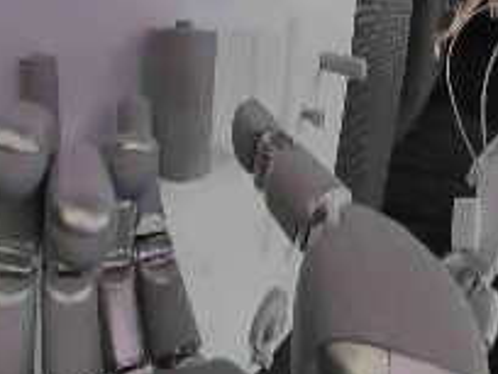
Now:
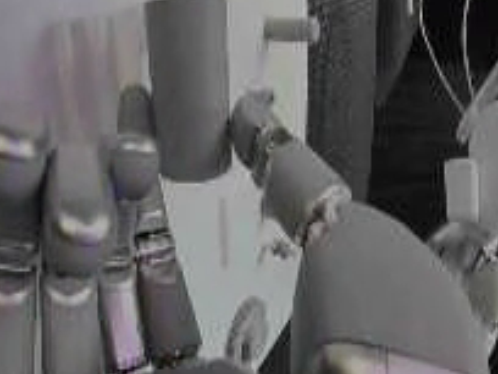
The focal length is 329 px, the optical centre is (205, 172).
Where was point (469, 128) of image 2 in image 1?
[478, 174]
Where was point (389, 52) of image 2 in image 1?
[412, 93]
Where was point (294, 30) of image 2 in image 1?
[344, 66]
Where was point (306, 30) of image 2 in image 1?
[354, 67]
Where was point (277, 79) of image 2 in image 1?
[322, 103]
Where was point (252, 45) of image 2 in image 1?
[309, 71]
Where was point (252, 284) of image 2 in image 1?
[279, 277]
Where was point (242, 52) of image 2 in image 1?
[301, 76]
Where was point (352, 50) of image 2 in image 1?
[382, 88]
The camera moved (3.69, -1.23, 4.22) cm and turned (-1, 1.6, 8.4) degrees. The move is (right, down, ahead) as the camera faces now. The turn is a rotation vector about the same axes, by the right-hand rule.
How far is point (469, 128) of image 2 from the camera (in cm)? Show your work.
Same point in image 1: (478, 174)
Lens distortion: too large to triangulate
Estimated depth ≈ 26.9 cm
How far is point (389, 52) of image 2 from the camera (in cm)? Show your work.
Same point in image 1: (412, 93)
Lens distortion: too large to triangulate
Estimated depth ≈ 123.6 cm
